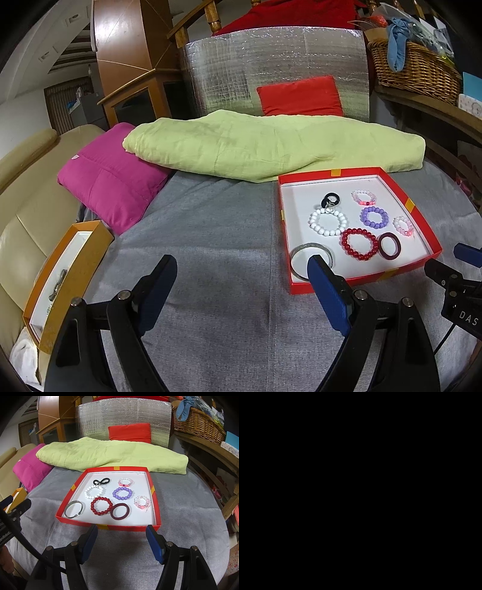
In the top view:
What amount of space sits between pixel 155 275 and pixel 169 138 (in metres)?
0.424

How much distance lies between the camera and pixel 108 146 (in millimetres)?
459

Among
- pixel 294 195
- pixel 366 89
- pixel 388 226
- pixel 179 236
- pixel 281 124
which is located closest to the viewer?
pixel 388 226

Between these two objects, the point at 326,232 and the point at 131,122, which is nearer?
the point at 326,232

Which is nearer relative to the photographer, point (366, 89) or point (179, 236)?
point (179, 236)

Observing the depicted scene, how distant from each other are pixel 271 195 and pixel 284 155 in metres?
0.108

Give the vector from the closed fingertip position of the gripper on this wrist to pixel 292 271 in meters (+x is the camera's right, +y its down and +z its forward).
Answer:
(0.071, 0.054, 0.104)

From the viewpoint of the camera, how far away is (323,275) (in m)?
0.088

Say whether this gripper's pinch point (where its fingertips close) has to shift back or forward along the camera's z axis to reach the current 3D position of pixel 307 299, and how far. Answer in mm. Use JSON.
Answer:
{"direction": "forward", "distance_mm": 74}

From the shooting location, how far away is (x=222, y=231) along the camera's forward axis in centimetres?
33.8

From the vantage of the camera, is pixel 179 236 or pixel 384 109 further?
pixel 384 109

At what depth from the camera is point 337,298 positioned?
69 mm

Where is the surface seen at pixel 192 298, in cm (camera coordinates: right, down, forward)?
(-6.9, 13.1, 23.4)

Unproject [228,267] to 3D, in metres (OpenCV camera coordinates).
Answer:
(-0.019, 0.092, 0.272)

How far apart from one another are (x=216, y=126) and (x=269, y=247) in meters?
0.455

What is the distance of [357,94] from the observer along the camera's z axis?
0.706m

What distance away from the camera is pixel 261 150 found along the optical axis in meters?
0.430

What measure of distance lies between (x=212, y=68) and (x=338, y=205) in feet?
3.063

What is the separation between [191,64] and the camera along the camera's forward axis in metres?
0.768

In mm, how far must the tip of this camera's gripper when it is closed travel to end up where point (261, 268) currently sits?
144

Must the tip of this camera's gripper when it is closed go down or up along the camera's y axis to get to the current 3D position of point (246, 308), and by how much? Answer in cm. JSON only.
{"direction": "down", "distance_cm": 9.6}

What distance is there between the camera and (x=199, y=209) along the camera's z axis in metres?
0.404

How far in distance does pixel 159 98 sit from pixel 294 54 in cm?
70.7

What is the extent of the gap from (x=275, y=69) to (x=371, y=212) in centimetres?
85.6

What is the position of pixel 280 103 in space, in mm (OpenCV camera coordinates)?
(198, -507, 799)

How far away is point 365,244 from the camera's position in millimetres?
237

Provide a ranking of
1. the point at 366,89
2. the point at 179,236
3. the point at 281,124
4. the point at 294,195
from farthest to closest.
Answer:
the point at 366,89
the point at 281,124
the point at 294,195
the point at 179,236
